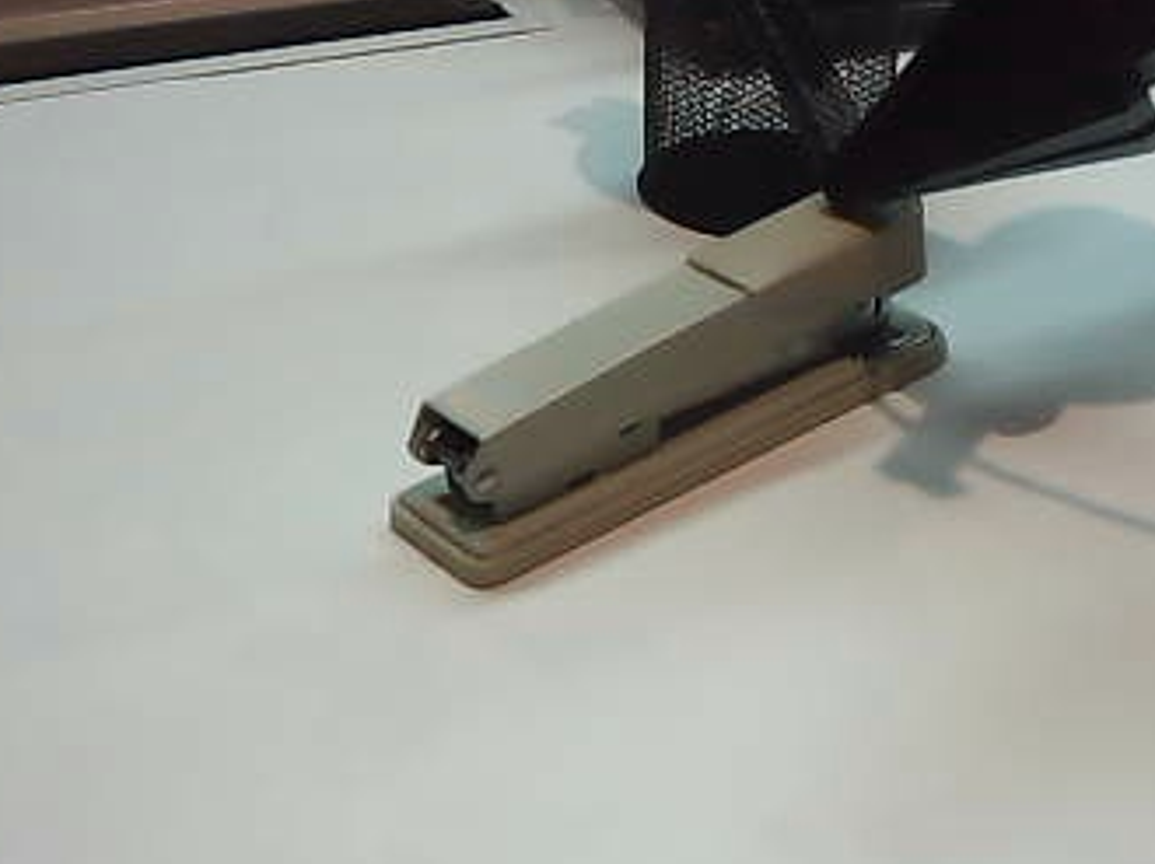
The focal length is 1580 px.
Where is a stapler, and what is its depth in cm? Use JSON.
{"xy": [768, 337], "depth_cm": 39.1}
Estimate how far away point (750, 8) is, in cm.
46.7
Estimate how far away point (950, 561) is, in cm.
36.2
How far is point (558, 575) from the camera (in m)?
0.35
